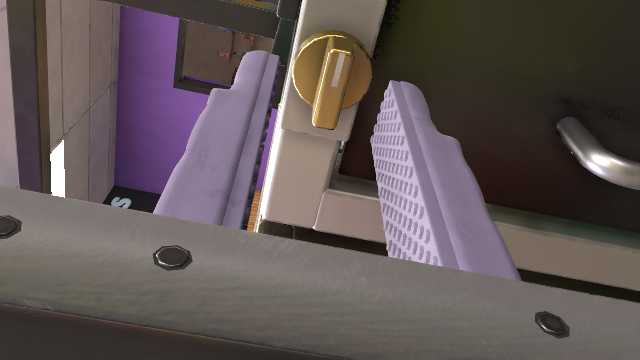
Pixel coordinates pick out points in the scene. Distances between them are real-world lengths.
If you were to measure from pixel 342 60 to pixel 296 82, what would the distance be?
0.028 metres

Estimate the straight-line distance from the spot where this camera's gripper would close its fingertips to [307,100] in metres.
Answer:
0.027

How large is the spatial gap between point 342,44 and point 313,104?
2.8 centimetres

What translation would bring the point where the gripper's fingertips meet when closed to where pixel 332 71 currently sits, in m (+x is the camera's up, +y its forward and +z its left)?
(0.010, 0.002, -0.002)

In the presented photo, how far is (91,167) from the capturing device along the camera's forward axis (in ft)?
18.821

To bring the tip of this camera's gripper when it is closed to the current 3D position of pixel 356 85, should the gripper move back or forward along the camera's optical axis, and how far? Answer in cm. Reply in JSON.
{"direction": "forward", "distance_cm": 2.3}

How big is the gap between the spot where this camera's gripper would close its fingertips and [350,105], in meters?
0.029

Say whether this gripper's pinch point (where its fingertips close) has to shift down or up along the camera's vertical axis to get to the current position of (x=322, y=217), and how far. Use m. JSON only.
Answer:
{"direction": "down", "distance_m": 0.043}

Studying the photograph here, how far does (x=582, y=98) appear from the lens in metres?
0.231

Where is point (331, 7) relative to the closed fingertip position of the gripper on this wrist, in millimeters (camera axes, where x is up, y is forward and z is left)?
(36, 15, -2)

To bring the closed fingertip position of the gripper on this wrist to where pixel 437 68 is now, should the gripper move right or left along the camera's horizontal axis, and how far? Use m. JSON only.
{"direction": "right", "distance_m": 0.045}

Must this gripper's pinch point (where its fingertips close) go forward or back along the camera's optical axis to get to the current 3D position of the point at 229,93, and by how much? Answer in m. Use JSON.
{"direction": "back", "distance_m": 0.044}

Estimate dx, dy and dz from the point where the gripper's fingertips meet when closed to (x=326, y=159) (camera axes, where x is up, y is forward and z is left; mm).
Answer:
(-18, 52, 0)

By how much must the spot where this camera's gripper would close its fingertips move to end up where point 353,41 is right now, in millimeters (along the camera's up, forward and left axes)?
(23, 15, -10)

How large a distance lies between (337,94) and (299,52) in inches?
0.95

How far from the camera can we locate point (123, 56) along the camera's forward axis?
232.40 inches

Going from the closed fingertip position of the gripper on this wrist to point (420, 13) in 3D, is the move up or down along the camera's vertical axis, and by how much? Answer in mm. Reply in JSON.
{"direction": "up", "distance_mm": 38}

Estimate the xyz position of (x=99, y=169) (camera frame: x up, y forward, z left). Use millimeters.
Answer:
(114, 6028, 2400)

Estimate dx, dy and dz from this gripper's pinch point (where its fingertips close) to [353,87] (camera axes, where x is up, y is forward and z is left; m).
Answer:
(0.008, 0.023, -0.010)

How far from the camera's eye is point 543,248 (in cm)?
25.8
